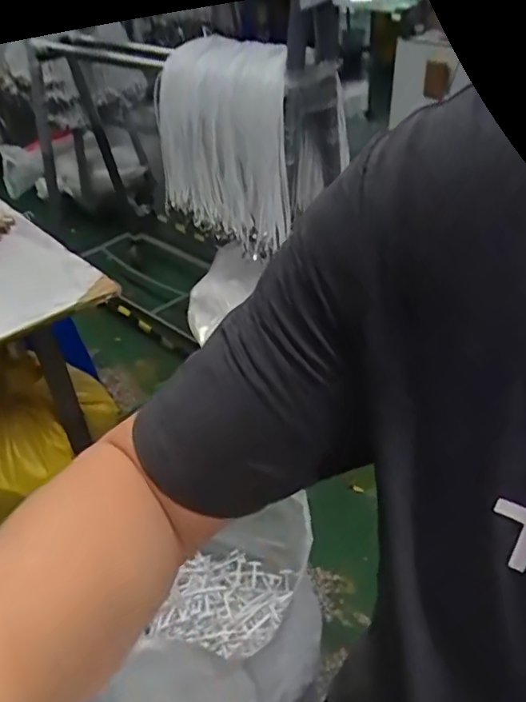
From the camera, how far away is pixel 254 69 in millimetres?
1313

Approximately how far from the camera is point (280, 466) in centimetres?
29.6

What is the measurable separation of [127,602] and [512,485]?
18.5 cm

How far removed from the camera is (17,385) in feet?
3.059

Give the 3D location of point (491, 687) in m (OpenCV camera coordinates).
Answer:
(0.114, 0.167, 0.280)

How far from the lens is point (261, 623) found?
0.785 m

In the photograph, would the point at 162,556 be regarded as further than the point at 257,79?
No

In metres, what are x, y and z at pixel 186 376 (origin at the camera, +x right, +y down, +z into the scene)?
(-0.044, 0.015, 0.326)

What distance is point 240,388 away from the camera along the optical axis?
299mm

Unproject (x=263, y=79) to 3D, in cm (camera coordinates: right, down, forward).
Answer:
(0.1, -62.4, 129.3)

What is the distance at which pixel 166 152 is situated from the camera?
1493mm

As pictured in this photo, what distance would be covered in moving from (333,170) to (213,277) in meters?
0.451

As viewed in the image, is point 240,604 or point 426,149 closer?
point 426,149

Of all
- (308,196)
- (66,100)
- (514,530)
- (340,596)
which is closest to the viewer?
(514,530)

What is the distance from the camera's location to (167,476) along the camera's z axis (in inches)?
12.00

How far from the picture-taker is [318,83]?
1320 mm

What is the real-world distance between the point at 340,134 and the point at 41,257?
2.732ft

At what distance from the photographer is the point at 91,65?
2364mm

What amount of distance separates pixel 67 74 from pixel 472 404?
2484 millimetres

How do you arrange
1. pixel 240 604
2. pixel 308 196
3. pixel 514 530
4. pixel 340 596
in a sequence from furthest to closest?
pixel 308 196 > pixel 340 596 > pixel 240 604 > pixel 514 530

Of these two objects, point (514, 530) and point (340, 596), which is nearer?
point (514, 530)

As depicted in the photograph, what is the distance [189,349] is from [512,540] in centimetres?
178.2

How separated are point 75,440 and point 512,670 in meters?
0.889
